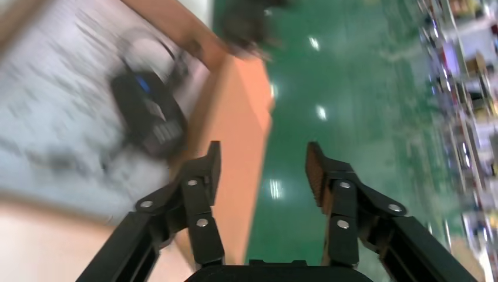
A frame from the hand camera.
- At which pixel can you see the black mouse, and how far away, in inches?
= <150, 121>, 10.2 inches
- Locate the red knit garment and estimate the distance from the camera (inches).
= Not found
